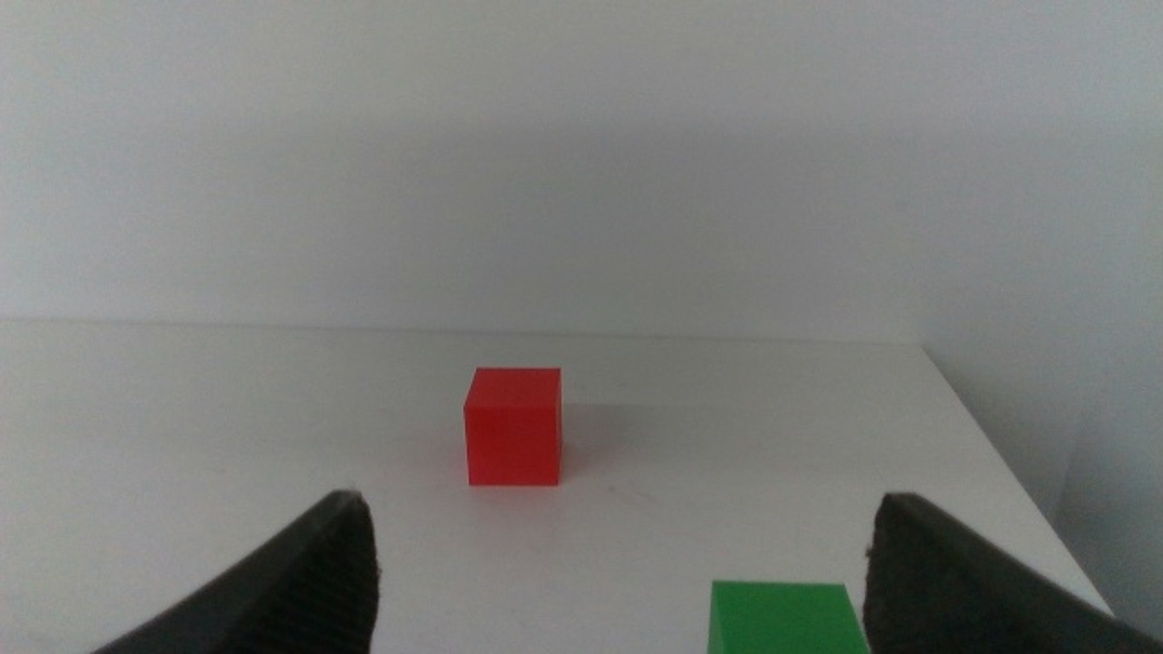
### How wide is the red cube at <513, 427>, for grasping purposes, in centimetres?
5.0

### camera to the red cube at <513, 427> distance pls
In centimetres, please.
43.8

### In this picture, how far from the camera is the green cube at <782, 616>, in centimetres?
28.1

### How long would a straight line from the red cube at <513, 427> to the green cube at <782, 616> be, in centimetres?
19.3

